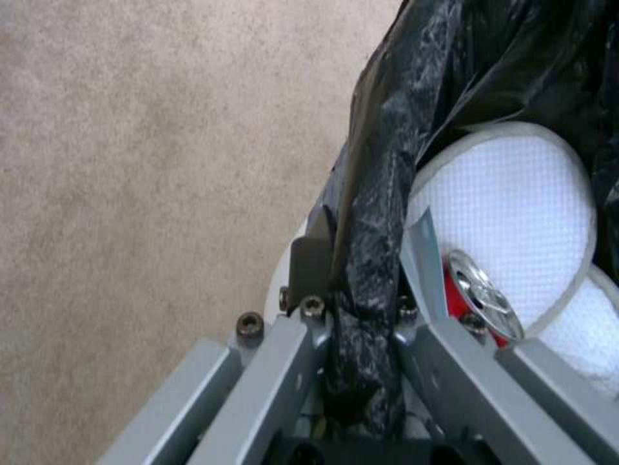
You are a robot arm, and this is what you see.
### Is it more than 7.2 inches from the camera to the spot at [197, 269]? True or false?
True.

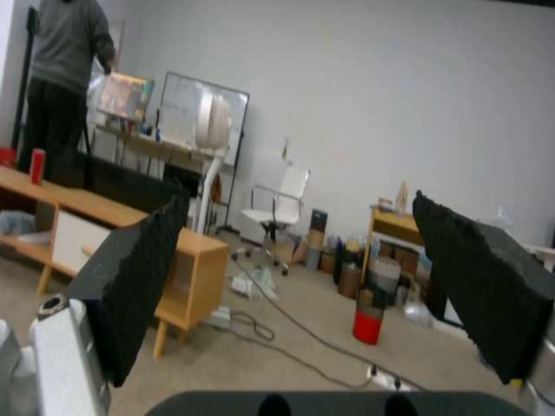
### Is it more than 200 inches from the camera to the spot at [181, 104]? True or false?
False.

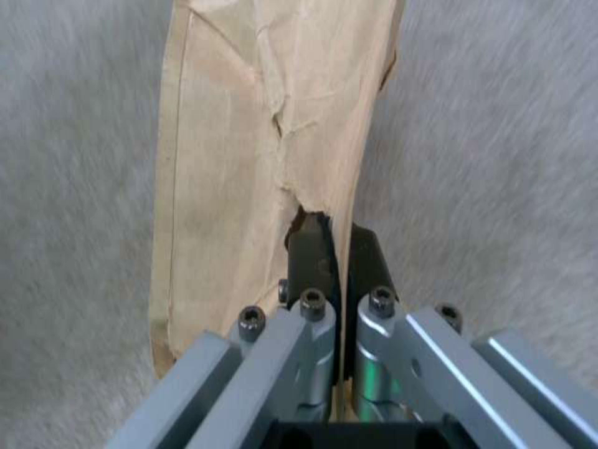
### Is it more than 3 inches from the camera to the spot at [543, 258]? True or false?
True.

